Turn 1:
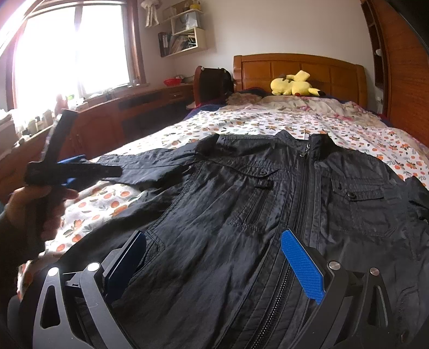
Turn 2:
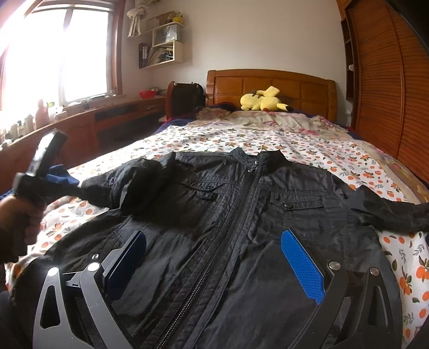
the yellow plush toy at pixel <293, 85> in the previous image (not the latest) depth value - 4 ft.
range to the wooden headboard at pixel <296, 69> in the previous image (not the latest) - 4 ft.
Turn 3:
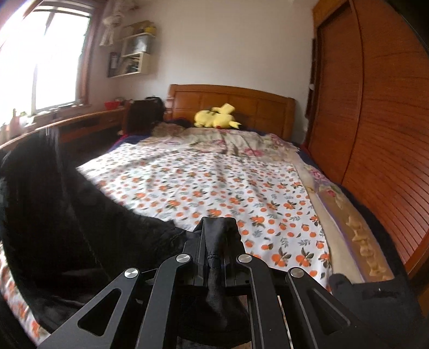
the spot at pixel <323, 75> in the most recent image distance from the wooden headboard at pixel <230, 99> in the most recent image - 3 ft.
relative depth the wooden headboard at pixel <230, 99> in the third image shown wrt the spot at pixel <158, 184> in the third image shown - 4 ft.
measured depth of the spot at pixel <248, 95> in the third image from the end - 5 ft.
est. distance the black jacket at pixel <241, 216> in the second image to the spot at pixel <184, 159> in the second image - 1 ft.
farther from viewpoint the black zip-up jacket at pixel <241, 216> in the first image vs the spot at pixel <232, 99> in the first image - The spot at pixel <232, 99> in the first image.
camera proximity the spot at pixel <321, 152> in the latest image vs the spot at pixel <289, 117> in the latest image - The spot at pixel <321, 152> in the latest image.
